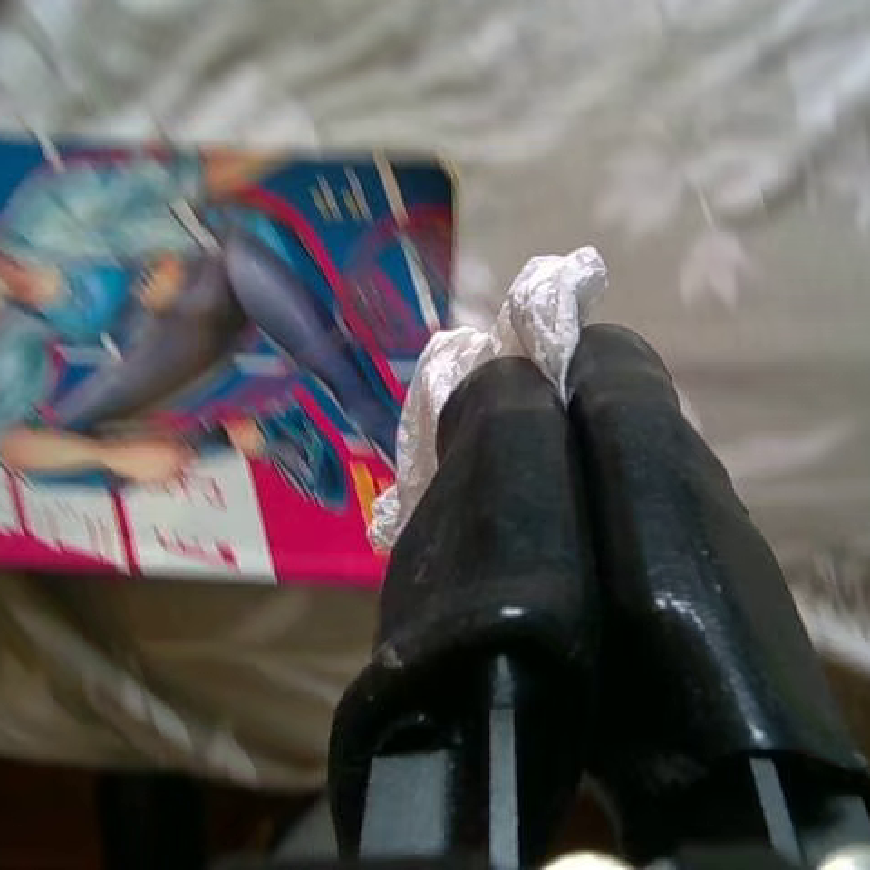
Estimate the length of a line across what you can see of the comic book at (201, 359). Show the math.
Physical size ≈ 14.4 cm
Edge pixels: (192, 577), (211, 148)
Apparent size = sqrt((211 - 192)^2 + (577 - 148)^2) = 429 px
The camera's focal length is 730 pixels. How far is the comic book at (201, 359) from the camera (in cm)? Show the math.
Depth = focal length * physical size / apparent size = 730 * 14.4 / 429 = 24.5 cm
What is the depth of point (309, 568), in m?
0.234
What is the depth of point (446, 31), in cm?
28.0
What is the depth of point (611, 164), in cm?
27.4
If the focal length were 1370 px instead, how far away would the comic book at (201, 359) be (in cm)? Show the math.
Depth = focal length * physical size / apparent size = 1370 * 14.4 / 429 = 46.0 cm
